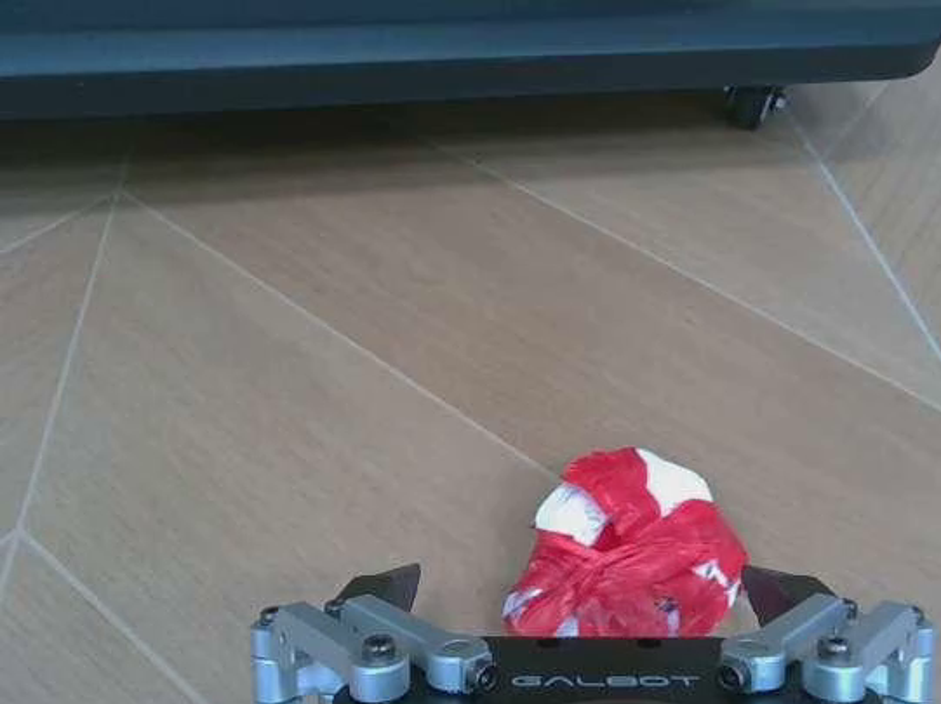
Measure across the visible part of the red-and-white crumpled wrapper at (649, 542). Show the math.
Actual size ≈ 7.4 cm
Endpoints: (534, 542), (741, 542)
Apparent size = 741 - 534 = 207 px
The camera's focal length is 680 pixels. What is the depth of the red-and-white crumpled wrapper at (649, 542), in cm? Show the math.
Depth = focal length · actual size / apparent size = 680 · 7.4 / 207 = 24.3 cm
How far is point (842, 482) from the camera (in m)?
0.290
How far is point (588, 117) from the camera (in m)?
0.425
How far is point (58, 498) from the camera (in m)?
0.261
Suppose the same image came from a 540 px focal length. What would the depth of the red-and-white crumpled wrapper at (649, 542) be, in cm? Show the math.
Depth = focal length · actual size / apparent size = 540 · 7.4 / 207 = 19.3 cm
